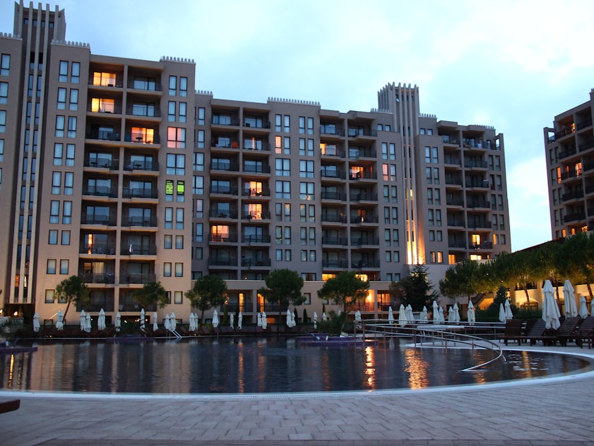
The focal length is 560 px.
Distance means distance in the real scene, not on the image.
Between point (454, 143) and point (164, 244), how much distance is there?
40485 mm

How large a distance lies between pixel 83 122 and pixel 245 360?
4267cm

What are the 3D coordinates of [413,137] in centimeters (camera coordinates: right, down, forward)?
(1515, -1108, 7286)

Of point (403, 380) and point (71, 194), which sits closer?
point (403, 380)

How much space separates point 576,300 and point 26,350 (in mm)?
42108

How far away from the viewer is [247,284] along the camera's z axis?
60.2m

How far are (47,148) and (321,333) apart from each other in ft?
111

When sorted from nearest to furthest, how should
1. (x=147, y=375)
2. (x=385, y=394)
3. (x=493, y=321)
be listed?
1. (x=385, y=394)
2. (x=147, y=375)
3. (x=493, y=321)

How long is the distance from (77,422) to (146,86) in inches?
2162

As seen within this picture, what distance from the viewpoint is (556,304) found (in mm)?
22577

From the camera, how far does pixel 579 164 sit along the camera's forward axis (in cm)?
6732

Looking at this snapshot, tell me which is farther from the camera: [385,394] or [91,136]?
[91,136]

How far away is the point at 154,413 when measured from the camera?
806cm

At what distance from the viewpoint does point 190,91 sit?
58.4 metres

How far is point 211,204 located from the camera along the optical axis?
63.5m

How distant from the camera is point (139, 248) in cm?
5611

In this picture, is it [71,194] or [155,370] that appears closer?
[155,370]

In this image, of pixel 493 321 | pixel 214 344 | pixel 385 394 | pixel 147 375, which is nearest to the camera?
pixel 385 394

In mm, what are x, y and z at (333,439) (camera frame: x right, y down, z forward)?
(395, 2367, 6166)

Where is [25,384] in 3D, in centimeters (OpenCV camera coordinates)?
(-608, 361, 1277)

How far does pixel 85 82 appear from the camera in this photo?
5501 centimetres

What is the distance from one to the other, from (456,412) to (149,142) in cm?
5356

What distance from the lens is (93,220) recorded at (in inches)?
2145
